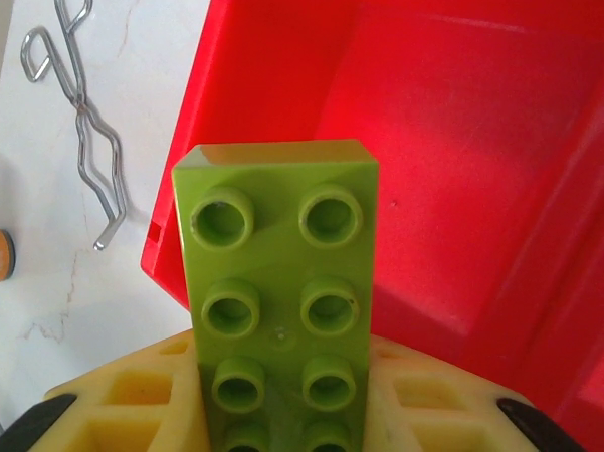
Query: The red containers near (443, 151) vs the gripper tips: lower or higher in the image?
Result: higher
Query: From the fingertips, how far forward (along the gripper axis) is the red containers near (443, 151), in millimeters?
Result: 88 mm
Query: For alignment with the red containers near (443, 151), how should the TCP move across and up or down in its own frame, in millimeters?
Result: 65 mm to the right and 21 mm up
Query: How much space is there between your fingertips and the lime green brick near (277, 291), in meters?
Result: 0.034 m
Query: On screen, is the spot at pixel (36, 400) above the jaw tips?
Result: no
